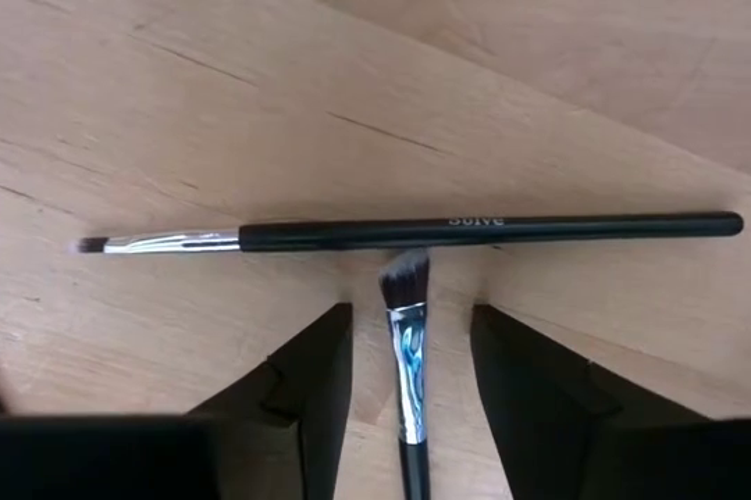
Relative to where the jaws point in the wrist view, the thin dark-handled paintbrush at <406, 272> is 1.4 centimetres up.
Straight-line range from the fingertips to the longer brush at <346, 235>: 2.9 centimetres.
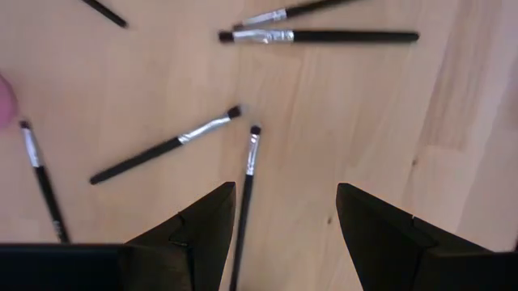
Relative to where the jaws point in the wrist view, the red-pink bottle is 2.2 centimetres up.
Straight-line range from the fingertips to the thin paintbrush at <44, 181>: 20.8 centimetres.
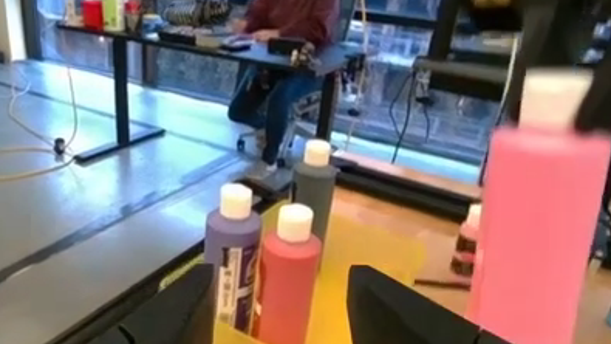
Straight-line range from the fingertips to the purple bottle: 31.9 centimetres.
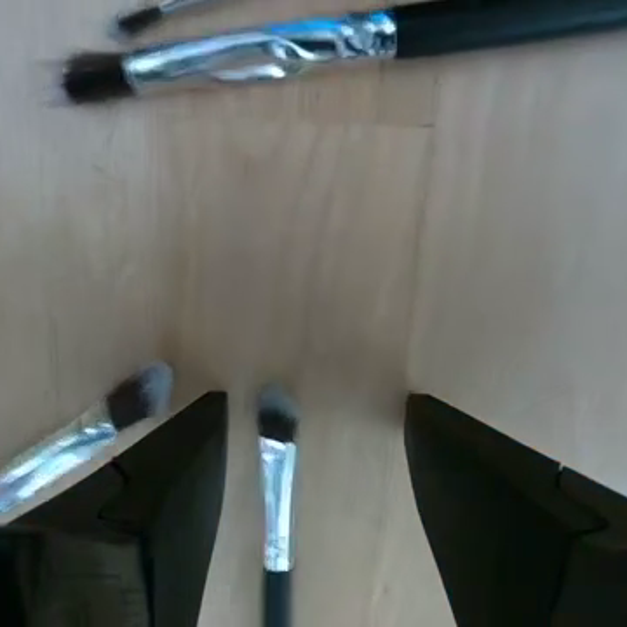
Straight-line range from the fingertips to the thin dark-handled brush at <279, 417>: 0.7 centimetres.
